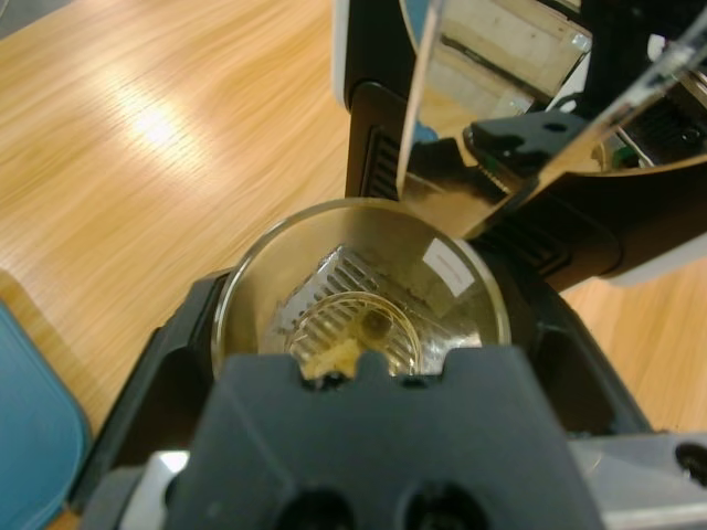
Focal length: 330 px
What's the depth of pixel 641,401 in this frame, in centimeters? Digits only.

19.6

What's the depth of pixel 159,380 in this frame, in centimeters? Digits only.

7.2

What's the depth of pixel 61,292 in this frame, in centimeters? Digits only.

17.5

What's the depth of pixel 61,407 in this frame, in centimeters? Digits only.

15.4

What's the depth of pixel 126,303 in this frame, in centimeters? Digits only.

17.8

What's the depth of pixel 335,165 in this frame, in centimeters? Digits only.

22.9

